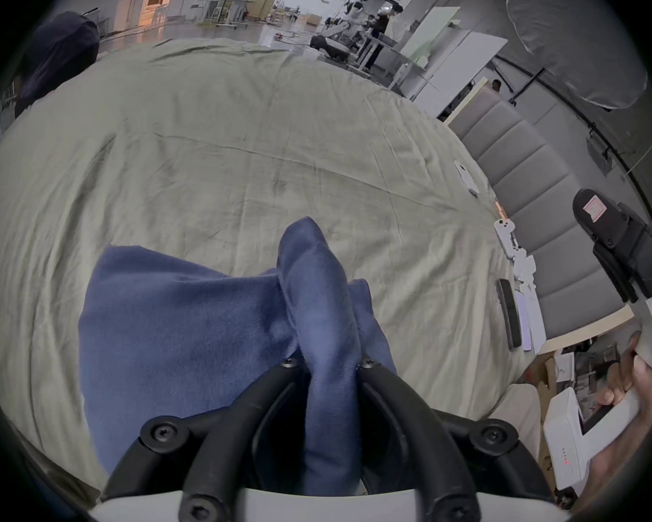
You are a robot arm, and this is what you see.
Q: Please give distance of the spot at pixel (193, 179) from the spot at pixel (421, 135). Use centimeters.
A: 64.0 centimeters
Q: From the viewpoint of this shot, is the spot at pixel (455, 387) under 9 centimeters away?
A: Nope
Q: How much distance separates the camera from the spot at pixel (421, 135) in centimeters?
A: 53.7 centimeters
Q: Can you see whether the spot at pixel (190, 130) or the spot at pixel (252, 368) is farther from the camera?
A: The spot at pixel (190, 130)
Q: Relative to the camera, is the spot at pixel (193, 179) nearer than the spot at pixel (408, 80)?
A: Yep
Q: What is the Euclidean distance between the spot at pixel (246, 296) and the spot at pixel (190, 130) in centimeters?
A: 22.9 centimeters
